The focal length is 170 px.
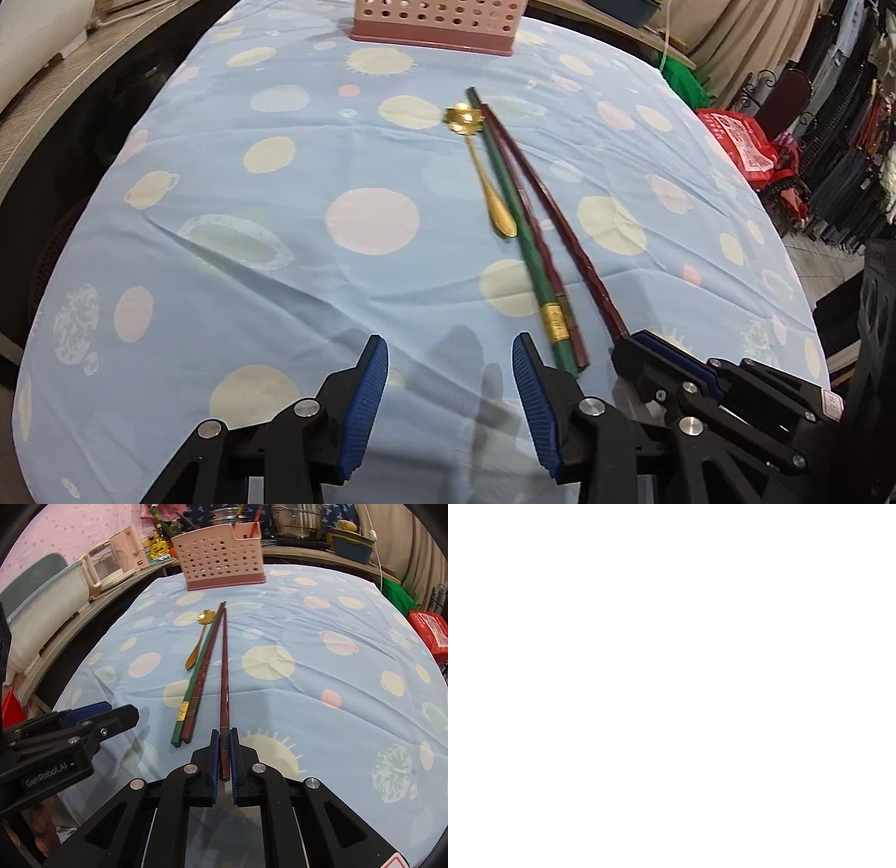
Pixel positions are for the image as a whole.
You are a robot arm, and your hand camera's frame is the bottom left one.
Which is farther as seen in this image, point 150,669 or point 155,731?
point 150,669

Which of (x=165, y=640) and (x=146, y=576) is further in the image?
(x=146, y=576)

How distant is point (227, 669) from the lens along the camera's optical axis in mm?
170

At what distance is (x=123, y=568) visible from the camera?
0.527 m

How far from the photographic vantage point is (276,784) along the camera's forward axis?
0.199 feet

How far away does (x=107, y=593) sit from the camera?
1.336ft

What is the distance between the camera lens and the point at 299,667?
0.510ft

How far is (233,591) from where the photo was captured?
0.298 meters

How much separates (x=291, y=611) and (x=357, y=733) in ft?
0.620

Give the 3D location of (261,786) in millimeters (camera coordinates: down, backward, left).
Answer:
(40, -65, -15)

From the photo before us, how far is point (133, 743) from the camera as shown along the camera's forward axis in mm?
139

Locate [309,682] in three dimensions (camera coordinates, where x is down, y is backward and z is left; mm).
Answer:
(-8, -143, -75)

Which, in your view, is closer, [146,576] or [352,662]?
[352,662]

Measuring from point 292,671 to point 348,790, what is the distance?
11.5cm

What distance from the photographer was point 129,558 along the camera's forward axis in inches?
19.82

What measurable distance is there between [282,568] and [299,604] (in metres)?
0.254

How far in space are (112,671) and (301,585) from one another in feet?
1.248
